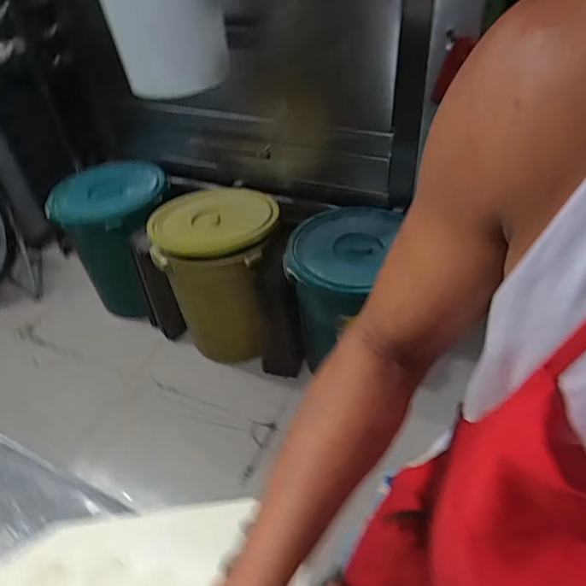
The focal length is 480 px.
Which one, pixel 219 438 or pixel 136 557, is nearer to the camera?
pixel 136 557

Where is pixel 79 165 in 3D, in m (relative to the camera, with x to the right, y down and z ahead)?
(-0.970, -0.581, 2.181)

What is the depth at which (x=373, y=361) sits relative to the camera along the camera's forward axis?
39.8 centimetres

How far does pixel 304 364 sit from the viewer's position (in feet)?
5.680

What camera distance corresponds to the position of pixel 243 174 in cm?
184.8

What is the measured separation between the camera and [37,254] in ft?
7.437

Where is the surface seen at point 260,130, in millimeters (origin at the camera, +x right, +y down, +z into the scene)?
(-112, -554, 1632)

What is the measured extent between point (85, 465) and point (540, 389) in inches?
63.69

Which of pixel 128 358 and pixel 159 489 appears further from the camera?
pixel 128 358

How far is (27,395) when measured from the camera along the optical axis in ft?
5.571

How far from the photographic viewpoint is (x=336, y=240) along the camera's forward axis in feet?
4.932

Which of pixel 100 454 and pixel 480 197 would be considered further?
pixel 100 454

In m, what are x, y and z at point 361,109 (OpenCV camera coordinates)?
(0.245, -0.652, 1.705)

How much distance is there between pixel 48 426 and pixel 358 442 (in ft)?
5.047

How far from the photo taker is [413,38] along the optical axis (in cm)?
130.5

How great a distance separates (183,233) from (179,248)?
0.097 meters

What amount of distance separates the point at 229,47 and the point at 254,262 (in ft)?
2.106

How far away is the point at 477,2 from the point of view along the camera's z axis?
1.242 m

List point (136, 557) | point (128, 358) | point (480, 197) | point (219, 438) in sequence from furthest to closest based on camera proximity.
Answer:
point (128, 358), point (219, 438), point (136, 557), point (480, 197)

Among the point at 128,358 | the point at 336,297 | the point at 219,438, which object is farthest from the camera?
the point at 128,358

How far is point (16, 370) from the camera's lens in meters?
1.815

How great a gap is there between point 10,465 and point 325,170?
4.106 ft

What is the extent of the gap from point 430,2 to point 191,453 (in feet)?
5.070
